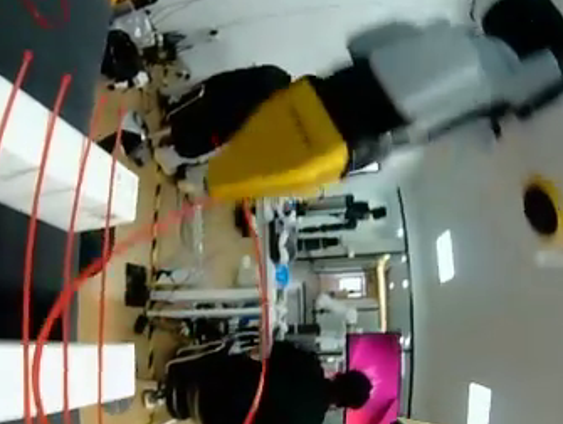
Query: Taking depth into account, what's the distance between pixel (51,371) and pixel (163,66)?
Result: Around 2.71 m
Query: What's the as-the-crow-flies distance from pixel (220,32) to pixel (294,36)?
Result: Around 0.61 m
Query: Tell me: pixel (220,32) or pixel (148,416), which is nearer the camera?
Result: Pixel (148,416)
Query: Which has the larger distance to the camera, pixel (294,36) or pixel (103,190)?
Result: Pixel (294,36)
